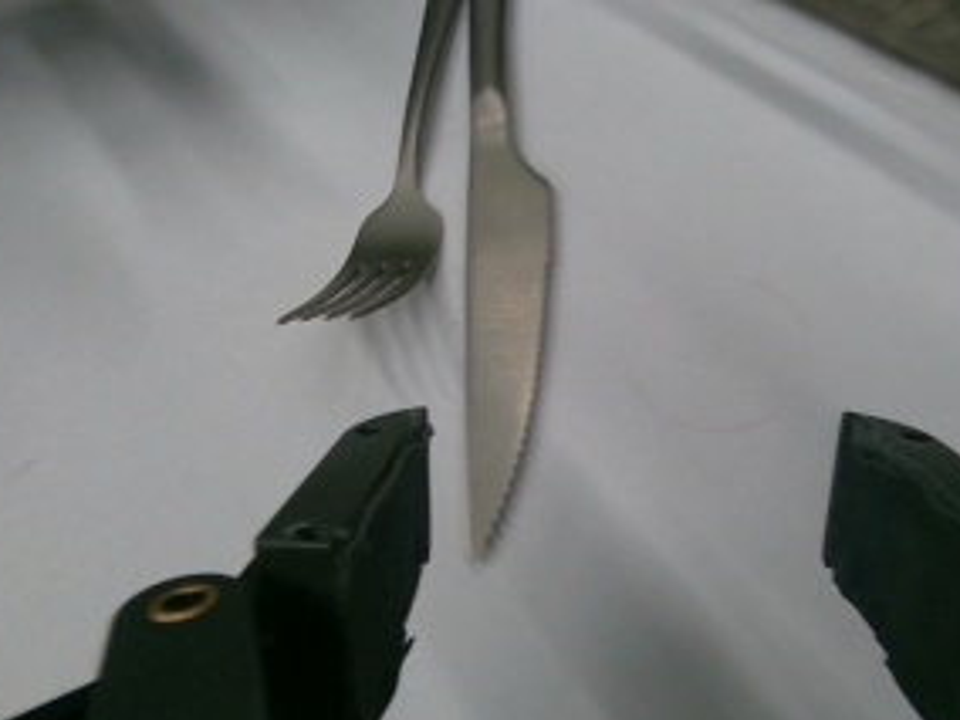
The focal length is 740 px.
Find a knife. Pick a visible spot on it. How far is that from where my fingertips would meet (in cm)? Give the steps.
Where the fingertips would meet: at (614, 462), depth: about 11.2 cm
Knife: at (512, 194), depth: about 18.6 cm
Ahead = object depth - fingertip depth = 18.6 - 11.2 = 7.4 cm
Right of the fingertips: about -2.0 cm
Down from the fingertips: about -6.2 cm
Total distance = sqrt(ahead^2 + right^2 + down^2) = sqrt(7.4^2 + (-2.0)^2 + (-6.2)^2) = 9.9 cm
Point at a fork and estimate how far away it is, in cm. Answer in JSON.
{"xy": [397, 251], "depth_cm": 18.3}
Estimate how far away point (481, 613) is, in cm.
13.8
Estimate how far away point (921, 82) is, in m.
0.18
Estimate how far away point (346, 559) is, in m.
0.07
